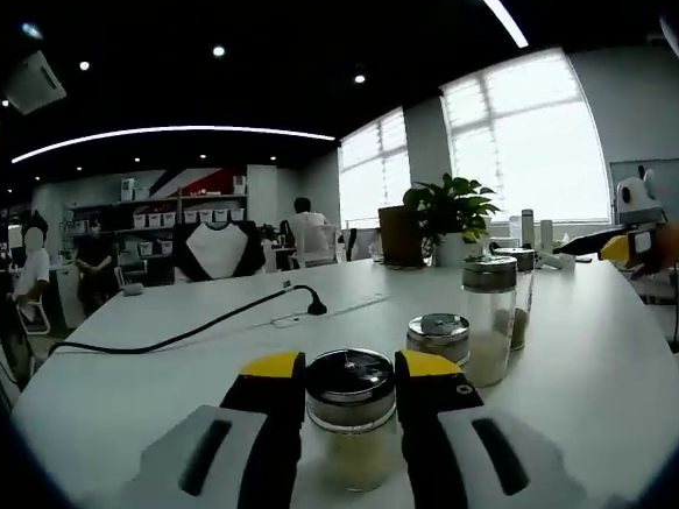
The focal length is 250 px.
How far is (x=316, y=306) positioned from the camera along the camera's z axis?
1.495 feet

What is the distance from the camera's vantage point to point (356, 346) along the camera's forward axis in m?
0.313

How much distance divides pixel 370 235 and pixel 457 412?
220.5cm

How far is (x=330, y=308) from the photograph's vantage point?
0.497 meters

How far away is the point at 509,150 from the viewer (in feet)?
6.094

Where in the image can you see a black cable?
[181,336]

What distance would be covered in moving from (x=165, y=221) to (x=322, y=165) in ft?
11.207

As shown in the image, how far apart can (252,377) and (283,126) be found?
451.9cm

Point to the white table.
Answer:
(147,388)

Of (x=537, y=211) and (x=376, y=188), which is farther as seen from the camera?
(x=376, y=188)

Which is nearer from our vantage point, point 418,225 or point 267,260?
point 418,225

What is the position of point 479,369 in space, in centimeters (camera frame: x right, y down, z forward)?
(12.6, 10.8, 18.0)

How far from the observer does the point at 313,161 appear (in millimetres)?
5106

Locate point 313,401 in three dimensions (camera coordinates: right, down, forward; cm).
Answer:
(-1.2, 6.6, 9.6)

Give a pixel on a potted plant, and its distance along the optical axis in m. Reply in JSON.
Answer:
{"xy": [450, 216], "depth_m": 0.856}

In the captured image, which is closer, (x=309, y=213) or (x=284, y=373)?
(x=284, y=373)

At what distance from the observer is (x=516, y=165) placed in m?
1.829

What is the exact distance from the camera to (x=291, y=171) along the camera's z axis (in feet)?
17.875

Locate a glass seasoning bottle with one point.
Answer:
[348, 403]

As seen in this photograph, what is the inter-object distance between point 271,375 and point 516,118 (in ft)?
9.137

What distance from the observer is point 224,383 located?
0.721 feet
